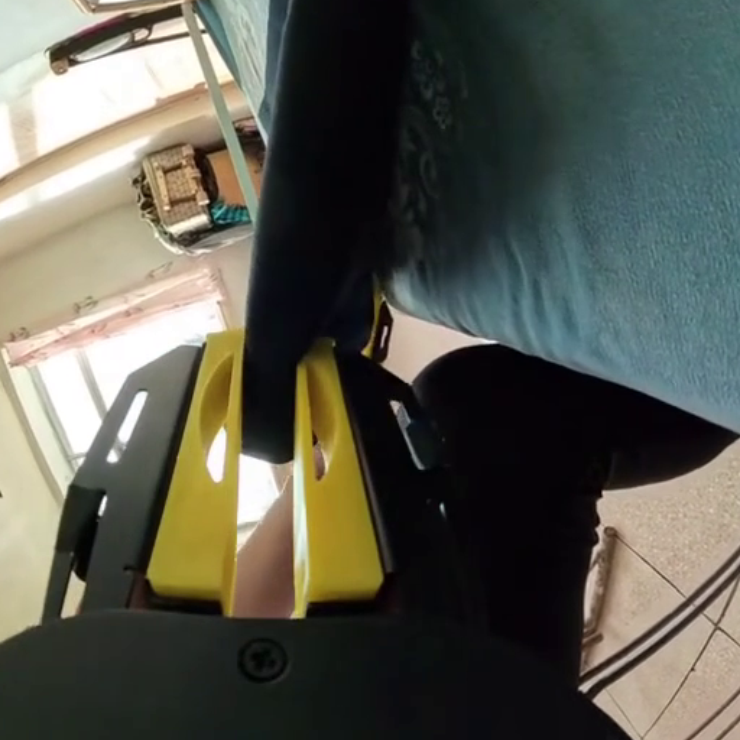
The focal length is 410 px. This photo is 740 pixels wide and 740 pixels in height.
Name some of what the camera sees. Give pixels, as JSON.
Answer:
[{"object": "blue cloth", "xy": [665, 77]}, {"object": "black jeans", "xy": [325, 62]}]

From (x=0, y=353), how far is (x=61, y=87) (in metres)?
3.826

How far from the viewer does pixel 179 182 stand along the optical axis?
281.4 centimetres

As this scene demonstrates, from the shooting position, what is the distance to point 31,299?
136.25 inches

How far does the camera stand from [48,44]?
3.195 feet

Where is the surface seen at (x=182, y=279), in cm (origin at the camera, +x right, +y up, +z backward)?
(-195.3, 96.7, -391.0)

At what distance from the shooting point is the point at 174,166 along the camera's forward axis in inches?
108.84

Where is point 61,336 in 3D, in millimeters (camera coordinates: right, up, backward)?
(-3482, 377, -3720)

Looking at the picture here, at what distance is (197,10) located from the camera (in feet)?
3.494

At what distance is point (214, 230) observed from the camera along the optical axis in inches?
129.63

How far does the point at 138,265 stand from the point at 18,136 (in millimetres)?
2152

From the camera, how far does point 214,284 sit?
4035 millimetres

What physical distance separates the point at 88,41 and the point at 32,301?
3.592 meters

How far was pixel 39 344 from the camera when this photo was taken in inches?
144.61

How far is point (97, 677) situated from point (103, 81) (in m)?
2.699
